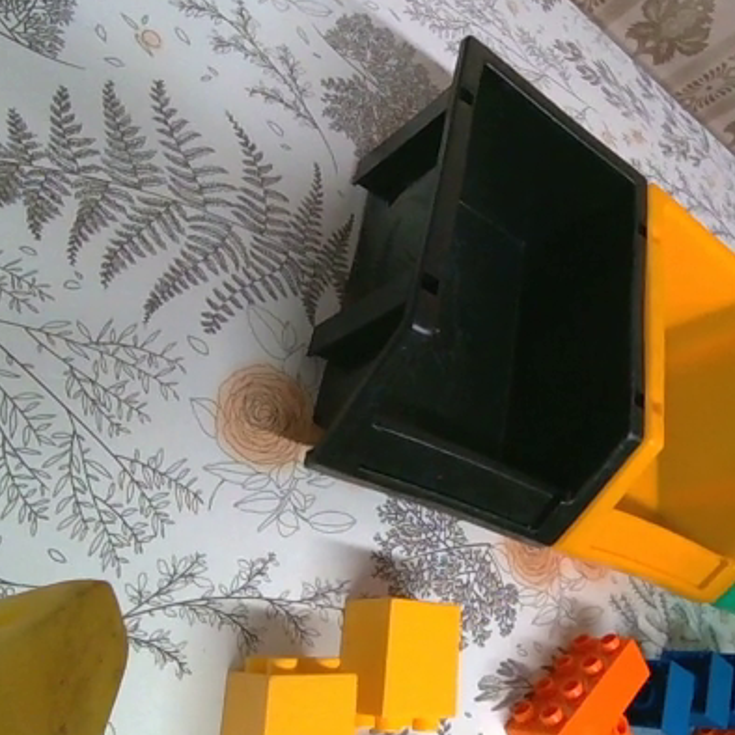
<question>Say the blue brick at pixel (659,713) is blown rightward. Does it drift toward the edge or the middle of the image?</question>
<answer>the edge</answer>
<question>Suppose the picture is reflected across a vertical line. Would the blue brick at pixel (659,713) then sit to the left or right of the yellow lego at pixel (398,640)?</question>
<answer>left</answer>
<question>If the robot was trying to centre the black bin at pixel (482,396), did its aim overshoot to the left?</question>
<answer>yes</answer>
